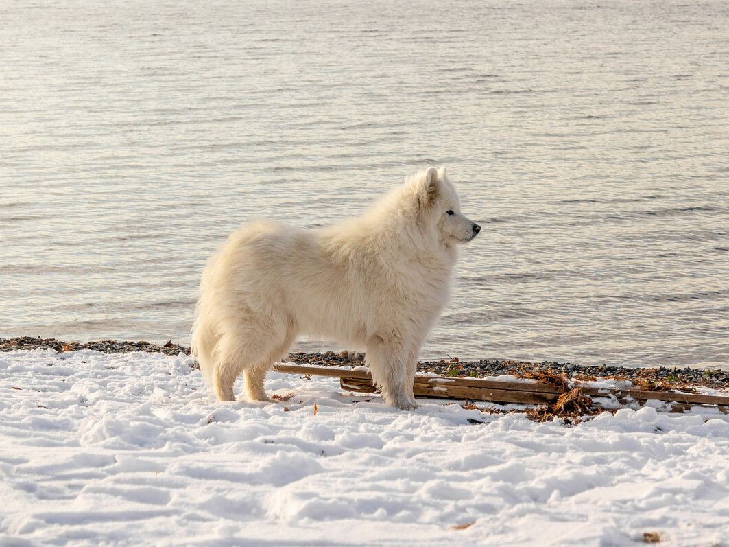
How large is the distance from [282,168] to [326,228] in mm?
13312

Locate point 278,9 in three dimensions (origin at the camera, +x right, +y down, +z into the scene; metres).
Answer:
(-7.12, -21.72, 62.90)

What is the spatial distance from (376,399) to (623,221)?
10528 millimetres

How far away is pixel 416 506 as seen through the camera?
4067 mm

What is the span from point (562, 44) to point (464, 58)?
24.5 ft

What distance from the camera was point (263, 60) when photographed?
37470 mm

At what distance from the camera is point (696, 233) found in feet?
48.0

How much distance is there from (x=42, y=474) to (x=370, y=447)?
6.59 feet

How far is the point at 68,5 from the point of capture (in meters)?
68.3

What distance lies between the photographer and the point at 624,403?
632 centimetres

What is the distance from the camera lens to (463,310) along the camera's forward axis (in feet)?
37.7

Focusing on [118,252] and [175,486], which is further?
[118,252]

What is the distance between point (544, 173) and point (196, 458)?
1559 cm

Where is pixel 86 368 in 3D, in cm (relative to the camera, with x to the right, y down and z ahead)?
(-274, 94, 755)

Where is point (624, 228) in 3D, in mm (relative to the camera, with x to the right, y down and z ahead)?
(5230, -910, 15258)

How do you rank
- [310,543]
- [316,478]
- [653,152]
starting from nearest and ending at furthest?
[310,543], [316,478], [653,152]

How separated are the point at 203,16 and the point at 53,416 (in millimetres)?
58424

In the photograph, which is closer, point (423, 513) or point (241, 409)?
point (423, 513)

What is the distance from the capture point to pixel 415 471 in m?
4.51

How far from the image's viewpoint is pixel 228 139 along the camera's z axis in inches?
904

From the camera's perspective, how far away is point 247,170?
1969 cm

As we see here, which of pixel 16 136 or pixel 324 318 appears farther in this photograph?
pixel 16 136

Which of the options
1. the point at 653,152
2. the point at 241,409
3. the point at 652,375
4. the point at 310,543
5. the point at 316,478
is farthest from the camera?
the point at 653,152
